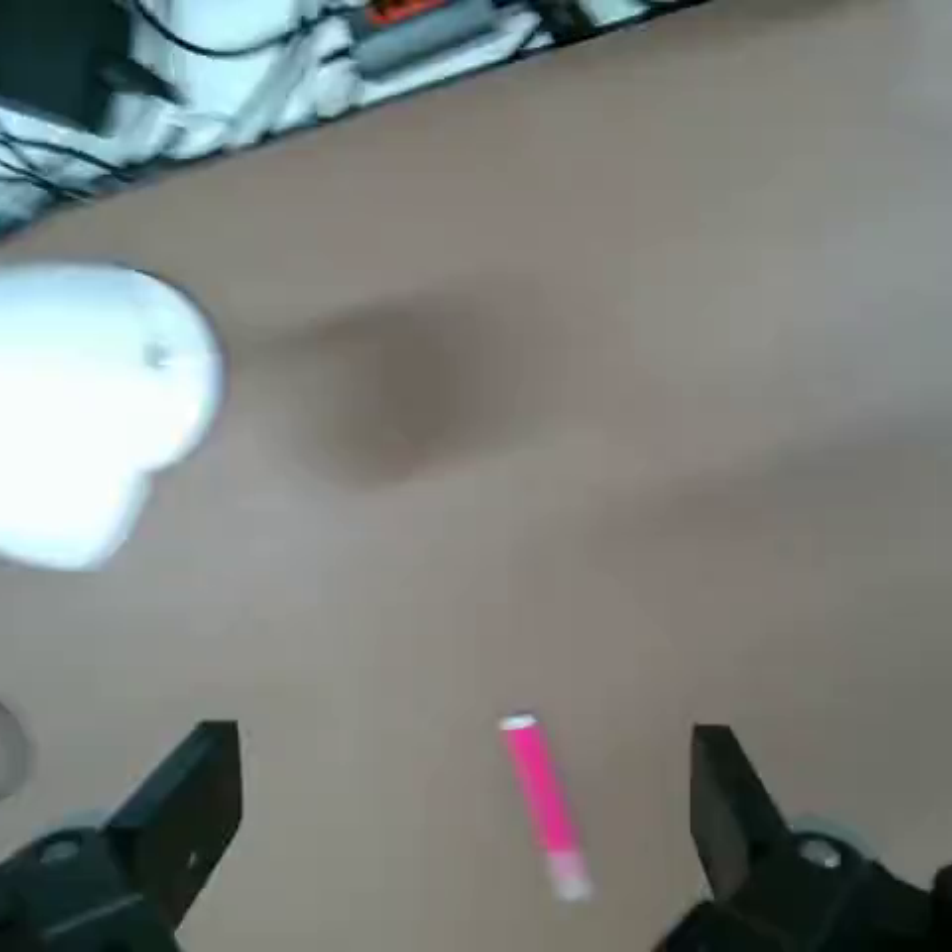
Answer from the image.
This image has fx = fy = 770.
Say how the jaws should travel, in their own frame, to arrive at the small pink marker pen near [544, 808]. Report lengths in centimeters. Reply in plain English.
The end effector reaches the small pink marker pen near [544, 808] with its fingertips after moving 2.5 centimeters right, 21.8 centimeters down and 35.1 centimeters forward.

